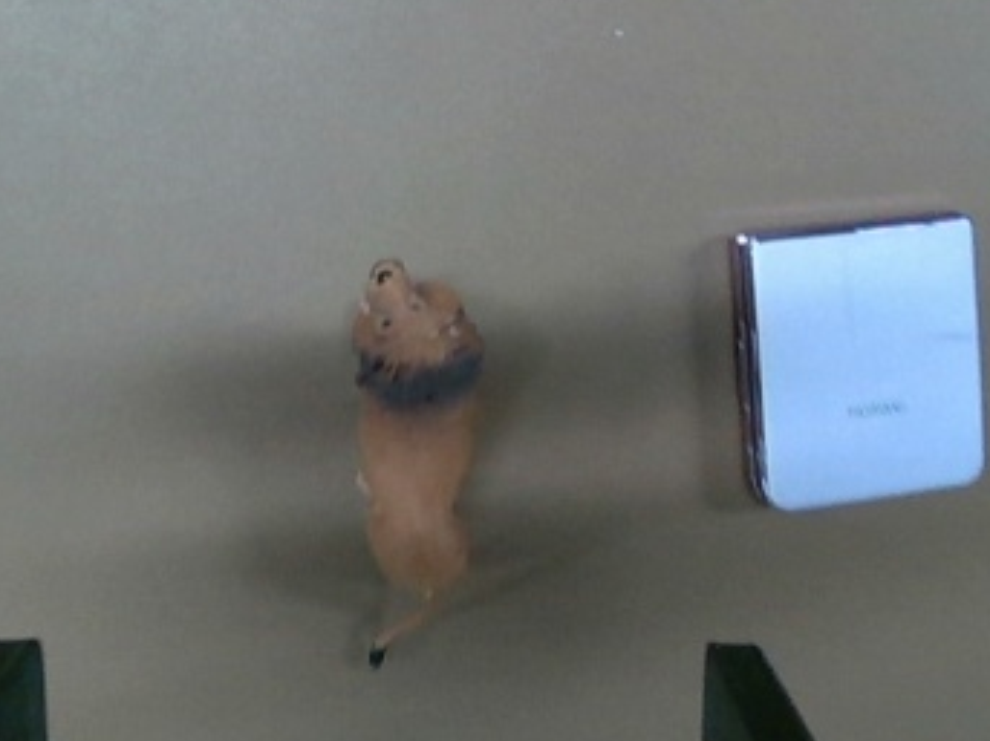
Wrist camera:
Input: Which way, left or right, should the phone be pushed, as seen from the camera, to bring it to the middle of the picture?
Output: left
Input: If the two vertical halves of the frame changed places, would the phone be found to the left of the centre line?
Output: yes
